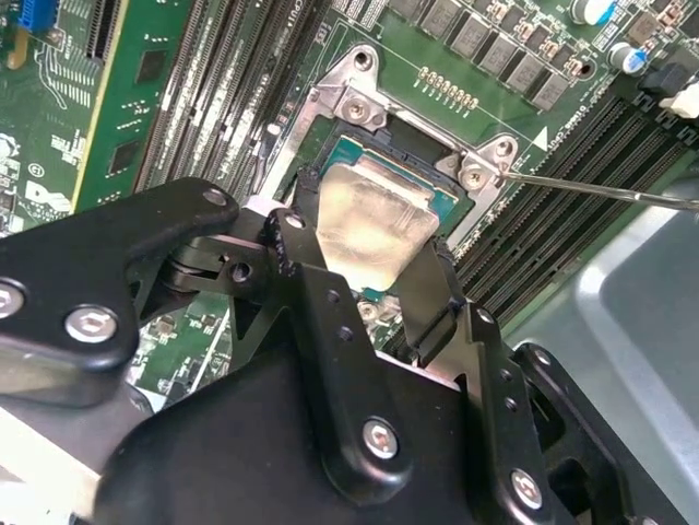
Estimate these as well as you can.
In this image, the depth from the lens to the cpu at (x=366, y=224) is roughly 14.6 cm.
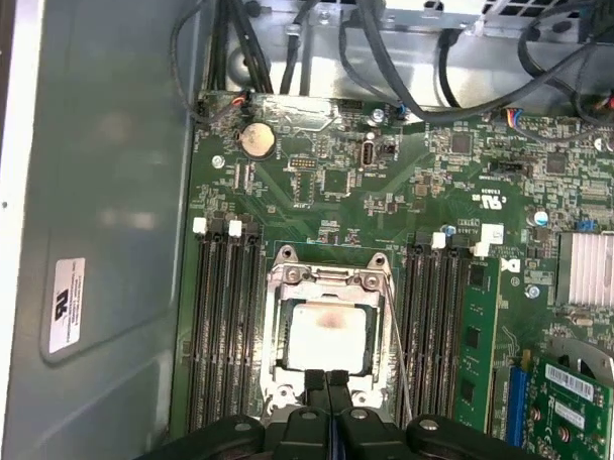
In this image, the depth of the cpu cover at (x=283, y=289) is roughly 23.5 cm.
